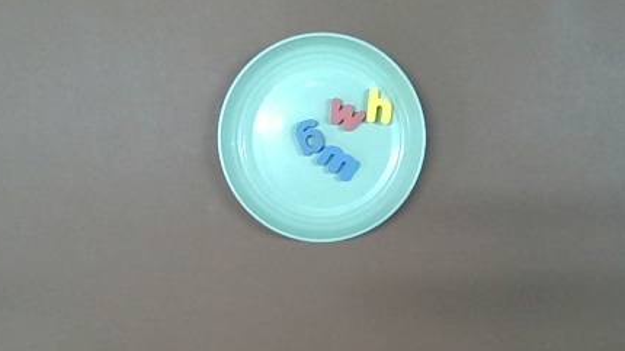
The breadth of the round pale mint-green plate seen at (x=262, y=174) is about 20.2 cm.
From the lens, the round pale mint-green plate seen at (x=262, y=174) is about 56.8 cm away.
